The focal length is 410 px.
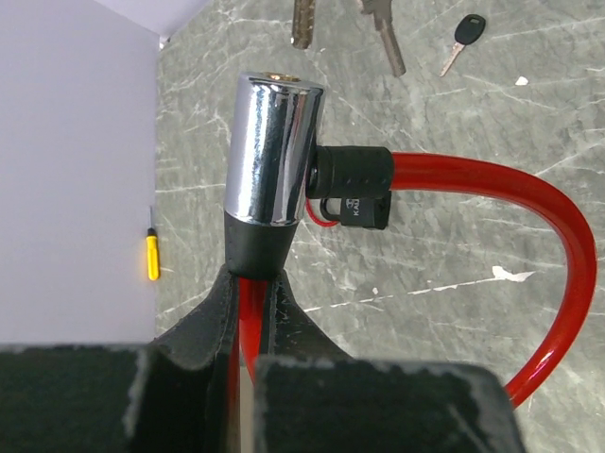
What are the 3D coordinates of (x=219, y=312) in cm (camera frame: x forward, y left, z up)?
(9.7, 2.0, -2.1)

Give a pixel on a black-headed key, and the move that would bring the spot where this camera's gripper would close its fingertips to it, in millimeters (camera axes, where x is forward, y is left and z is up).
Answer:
(465, 33), offset (275, -181, 215)

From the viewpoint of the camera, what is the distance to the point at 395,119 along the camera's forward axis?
46.4cm

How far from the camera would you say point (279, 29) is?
0.62 meters

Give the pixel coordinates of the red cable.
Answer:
(579, 245)

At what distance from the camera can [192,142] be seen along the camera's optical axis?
732 mm

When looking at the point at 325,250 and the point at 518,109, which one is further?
the point at 325,250

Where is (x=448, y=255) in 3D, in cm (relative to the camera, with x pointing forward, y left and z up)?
(40.4, -14.1, -2.8)

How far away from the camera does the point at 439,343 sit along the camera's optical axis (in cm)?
39.6

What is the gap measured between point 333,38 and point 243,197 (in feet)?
1.63

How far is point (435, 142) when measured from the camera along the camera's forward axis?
43.0cm

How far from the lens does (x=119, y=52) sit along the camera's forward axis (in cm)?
81.1

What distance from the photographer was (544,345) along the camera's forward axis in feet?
0.79

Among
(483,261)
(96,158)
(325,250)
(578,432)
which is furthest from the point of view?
(96,158)

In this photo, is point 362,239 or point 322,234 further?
point 322,234

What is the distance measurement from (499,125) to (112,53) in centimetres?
74.5

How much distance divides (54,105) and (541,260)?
75.1cm

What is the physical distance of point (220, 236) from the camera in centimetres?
63.6

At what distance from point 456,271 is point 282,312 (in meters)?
0.34
